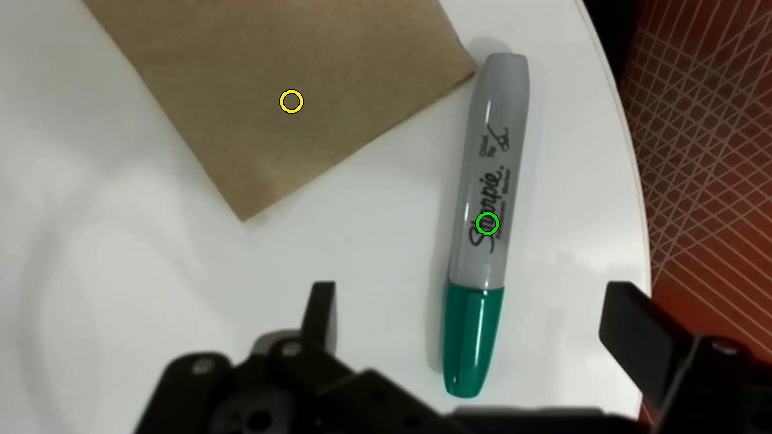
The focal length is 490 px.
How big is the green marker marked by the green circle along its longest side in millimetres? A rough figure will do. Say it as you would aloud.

One hundred forty-one millimetres.

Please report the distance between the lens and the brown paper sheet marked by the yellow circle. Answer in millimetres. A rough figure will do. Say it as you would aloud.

One hundred eighty-eight millimetres.

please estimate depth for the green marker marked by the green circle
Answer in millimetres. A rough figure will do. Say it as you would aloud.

One hundred ninety-two millimetres.

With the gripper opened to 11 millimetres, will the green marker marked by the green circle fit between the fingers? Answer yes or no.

No.

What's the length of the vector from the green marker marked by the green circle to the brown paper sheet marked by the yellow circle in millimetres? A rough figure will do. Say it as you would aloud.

Eighty-eight millimetres.

